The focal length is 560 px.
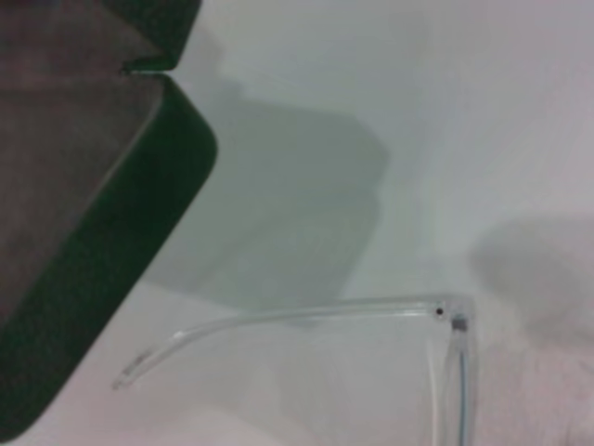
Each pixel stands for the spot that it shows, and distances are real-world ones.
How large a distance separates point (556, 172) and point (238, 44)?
0.182 m

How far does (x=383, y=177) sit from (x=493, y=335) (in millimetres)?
89

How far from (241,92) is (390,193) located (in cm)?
10.1

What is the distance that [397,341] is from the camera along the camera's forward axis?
0.254 meters

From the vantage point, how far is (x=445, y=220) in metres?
0.263

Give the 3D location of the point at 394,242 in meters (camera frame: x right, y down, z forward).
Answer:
(0.043, 0.008, 0.263)

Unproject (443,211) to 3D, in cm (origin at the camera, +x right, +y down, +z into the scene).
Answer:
(6.6, -0.6, 26.5)

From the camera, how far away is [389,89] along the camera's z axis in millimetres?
299

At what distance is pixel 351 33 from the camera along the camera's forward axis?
31.5 centimetres

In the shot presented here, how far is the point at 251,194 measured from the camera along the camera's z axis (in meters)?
0.283

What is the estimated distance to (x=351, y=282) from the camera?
263mm

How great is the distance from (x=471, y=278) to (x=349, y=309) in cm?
5.7

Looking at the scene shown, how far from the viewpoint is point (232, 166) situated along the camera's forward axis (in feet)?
0.955

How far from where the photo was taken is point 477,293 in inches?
9.95

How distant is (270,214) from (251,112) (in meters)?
0.060

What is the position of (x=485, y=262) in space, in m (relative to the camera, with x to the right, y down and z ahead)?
(0.082, 0.017, 0.255)

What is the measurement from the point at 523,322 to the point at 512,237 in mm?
38

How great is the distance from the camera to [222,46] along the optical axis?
0.321m
